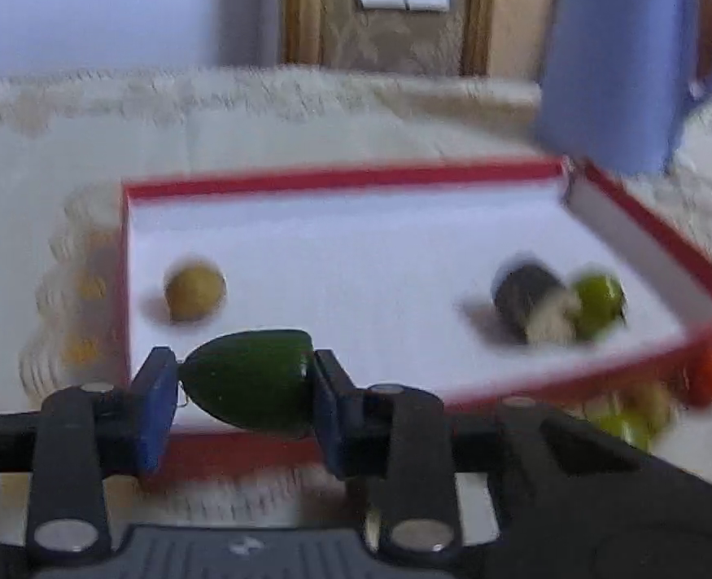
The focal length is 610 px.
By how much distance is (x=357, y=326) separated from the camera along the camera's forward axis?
0.28 m

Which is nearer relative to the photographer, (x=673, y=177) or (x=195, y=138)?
(x=195, y=138)

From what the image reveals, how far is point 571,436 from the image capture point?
0.09m

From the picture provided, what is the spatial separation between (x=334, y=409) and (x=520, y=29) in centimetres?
114.8

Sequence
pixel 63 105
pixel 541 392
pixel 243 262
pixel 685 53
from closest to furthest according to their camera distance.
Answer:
pixel 541 392 < pixel 243 262 < pixel 685 53 < pixel 63 105

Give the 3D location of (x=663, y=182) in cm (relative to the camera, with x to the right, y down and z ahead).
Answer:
(28.4, -8.6, 49.7)

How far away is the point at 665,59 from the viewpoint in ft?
1.49

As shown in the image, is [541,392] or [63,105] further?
[63,105]

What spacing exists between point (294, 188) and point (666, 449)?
0.24 meters

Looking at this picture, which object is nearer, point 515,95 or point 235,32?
point 515,95

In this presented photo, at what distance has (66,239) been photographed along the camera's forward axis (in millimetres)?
322

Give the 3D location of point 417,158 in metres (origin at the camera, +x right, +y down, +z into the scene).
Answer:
(0.050, -0.102, 0.474)

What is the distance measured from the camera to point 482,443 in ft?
0.32

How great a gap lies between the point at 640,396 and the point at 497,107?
0.46 meters

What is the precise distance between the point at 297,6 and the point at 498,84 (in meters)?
0.34

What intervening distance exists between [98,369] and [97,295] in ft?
0.19

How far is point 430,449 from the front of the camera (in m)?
0.09

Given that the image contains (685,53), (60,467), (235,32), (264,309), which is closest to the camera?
(60,467)

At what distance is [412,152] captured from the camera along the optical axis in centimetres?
48.2

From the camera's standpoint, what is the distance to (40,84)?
22.10 inches

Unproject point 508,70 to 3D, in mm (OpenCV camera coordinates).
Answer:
(310, -414, 1109)

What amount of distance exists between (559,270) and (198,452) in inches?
9.57

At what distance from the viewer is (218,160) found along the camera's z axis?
1.424ft
